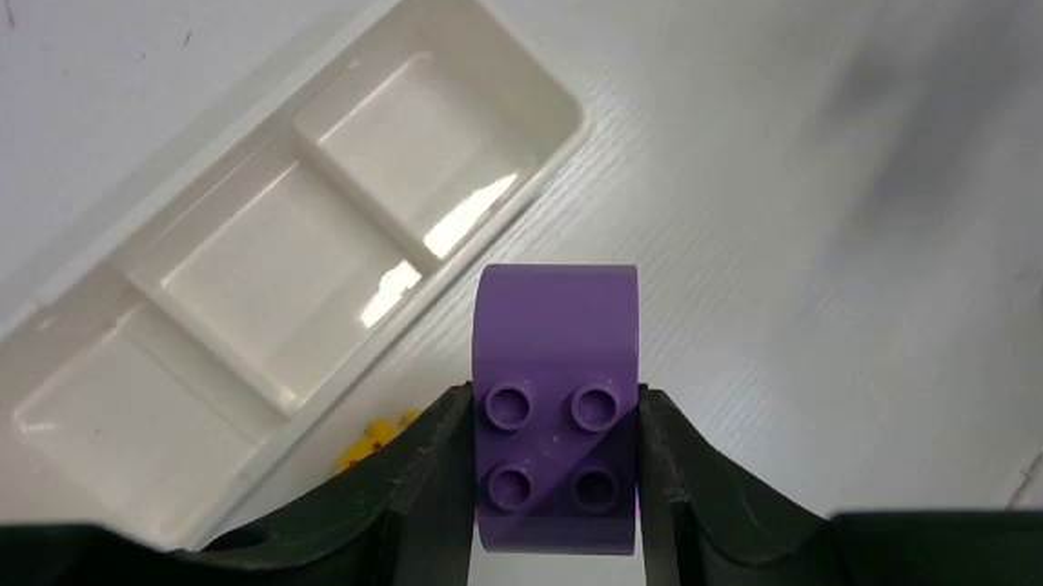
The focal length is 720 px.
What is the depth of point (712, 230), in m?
0.382
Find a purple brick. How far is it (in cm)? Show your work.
Position in the image: (556, 326)
Edge pixels: (556, 266), (556, 550)
Span in pixels = 550 - 266 = 284 px
Physical span ≈ 5.7 cm
Distance from the camera = focal length * physical span / span in pixels = 720 * 5.7 / 284 = 14.5 cm
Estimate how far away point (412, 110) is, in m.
0.344
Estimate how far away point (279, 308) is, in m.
0.320
